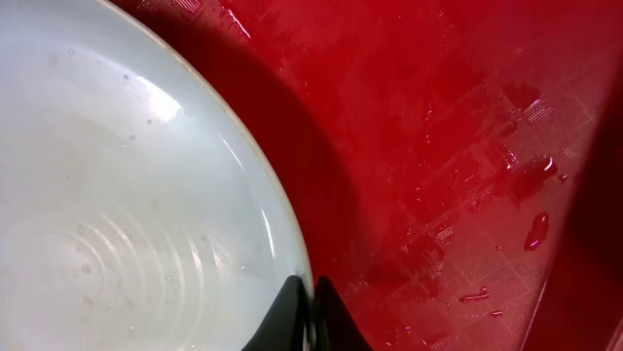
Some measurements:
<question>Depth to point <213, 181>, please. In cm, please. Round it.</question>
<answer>9cm</answer>
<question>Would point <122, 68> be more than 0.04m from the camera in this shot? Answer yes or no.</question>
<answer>yes</answer>
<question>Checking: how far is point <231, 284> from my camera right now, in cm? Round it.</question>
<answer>10cm</answer>
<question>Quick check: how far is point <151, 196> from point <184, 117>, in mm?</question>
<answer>27mm</answer>
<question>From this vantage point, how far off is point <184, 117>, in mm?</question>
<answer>88mm</answer>
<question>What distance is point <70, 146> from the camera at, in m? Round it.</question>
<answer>0.09m</answer>
